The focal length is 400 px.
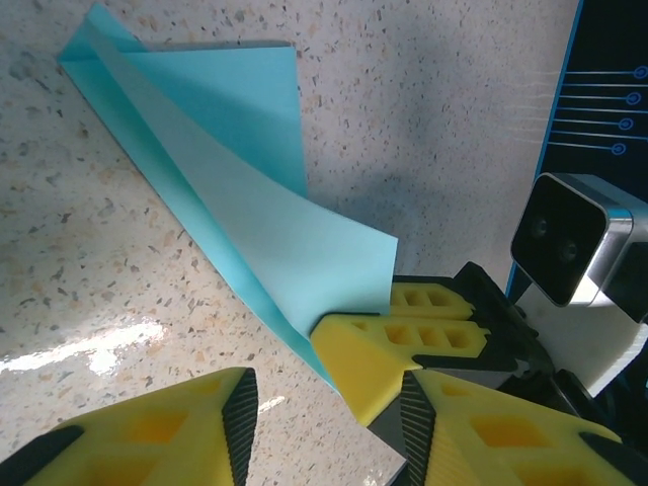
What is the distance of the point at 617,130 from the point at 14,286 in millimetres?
714

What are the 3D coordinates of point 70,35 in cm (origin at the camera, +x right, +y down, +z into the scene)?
(-5.7, -4.7, 8.8)

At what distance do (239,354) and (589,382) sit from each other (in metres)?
0.138

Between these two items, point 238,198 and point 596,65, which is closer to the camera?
point 238,198

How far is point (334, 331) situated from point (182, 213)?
2.63 inches

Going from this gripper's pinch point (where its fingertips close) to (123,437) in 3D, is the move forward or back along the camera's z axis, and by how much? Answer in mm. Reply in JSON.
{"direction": "back", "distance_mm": 31}

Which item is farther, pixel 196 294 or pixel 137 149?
pixel 196 294

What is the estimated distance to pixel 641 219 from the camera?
128 millimetres

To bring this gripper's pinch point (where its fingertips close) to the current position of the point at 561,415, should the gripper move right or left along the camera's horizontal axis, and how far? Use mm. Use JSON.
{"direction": "right", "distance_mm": 40}

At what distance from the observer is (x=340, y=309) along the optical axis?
0.485 ft

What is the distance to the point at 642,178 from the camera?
0.562m

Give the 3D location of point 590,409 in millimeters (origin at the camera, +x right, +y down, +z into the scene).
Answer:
(98, 61, 143)

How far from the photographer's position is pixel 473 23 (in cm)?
26.7

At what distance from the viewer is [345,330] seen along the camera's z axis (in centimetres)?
14.1

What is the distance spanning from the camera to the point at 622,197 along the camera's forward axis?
0.140m

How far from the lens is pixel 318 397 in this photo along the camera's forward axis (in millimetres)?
218

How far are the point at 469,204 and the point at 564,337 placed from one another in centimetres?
20.8

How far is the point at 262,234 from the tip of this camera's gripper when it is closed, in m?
0.052

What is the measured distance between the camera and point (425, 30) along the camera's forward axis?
21.6 centimetres

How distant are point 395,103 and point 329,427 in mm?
192

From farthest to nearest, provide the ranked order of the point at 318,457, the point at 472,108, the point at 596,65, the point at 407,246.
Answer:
the point at 596,65 → the point at 472,108 → the point at 407,246 → the point at 318,457

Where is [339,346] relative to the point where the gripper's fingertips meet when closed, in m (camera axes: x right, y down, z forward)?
(0.004, 0.004, 0.050)

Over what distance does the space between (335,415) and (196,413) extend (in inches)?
7.53

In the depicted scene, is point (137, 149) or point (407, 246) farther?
point (407, 246)

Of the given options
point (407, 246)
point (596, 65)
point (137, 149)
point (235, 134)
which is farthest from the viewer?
point (596, 65)

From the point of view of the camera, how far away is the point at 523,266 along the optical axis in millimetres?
166

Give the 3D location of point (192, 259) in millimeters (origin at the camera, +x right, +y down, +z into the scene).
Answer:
(-43, 6, 129)
